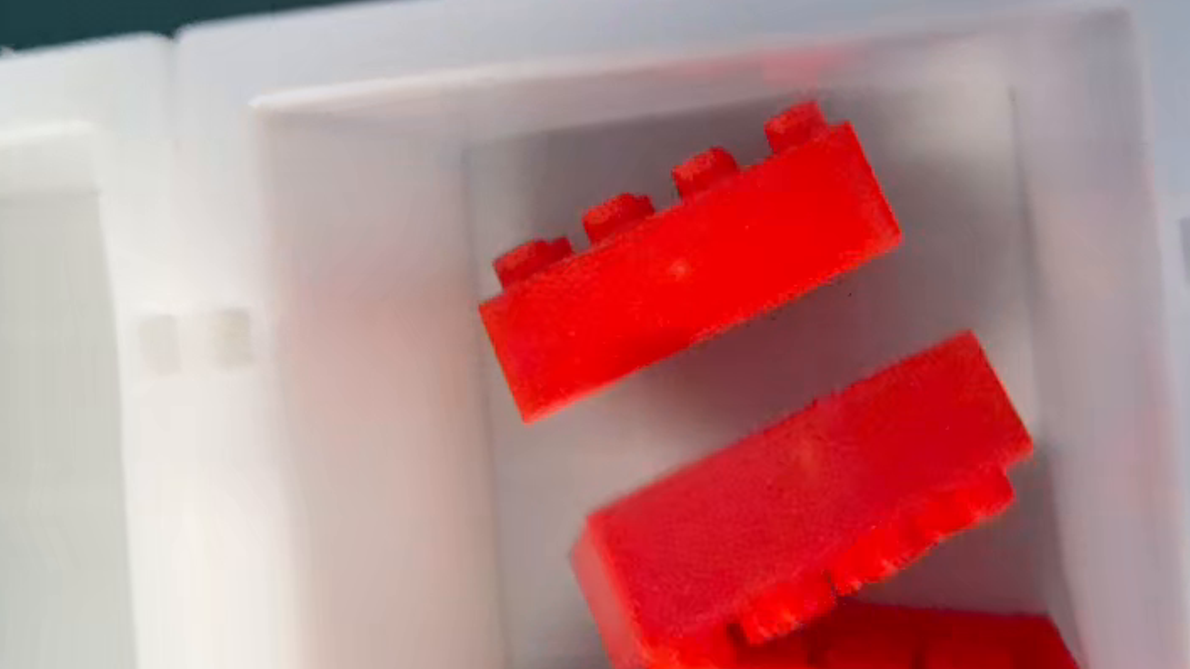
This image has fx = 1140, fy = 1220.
Operator: Looking at the picture, what's the actual width of the studs-up red brick seen at 774,226? Reply in plain English.
Robot: Roughly 20 millimetres.
Operator: How long is the studs-up red brick seen at 774,226 in actual size? Reply in plain English.
Robot: Best guess, 60 millimetres.
